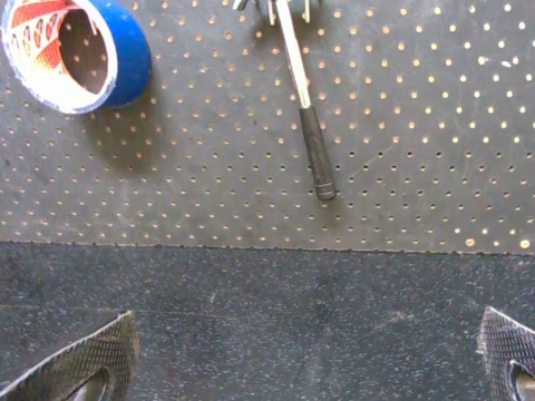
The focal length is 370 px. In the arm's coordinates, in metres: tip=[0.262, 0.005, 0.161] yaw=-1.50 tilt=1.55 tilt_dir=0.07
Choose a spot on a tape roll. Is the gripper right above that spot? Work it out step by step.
Tape roll: pixel (77, 49)
Going straight down, the gripper lands: below the image
Gap right in the image ≈ -0.209 m
Gap up in the image ≈ 0.268 m
Image right, in the arm's axes = (cos(yaw), sin(yaw)) = (cos(-1.50), sin(-1.50)) = (0.071, -0.997)
Image up, in the arm's axes = (-sin(yaw), cos(yaw)) = (0.997, 0.071)
Move = gap right * image right + gap up * image up = -0.209 * (0.071, -0.997) + 0.268 * (0.997, 0.071) = (0.252, 0.227) m
New position = tip + move = (0.262, 0.005) + (0.252, 0.227) = (0.514, 0.232) m
Distance to move = sqrt(0.252^2 + 0.227^2) = 0.339 m
Lined up (within 0.02 m)? 0.339 >= 0.02, so no
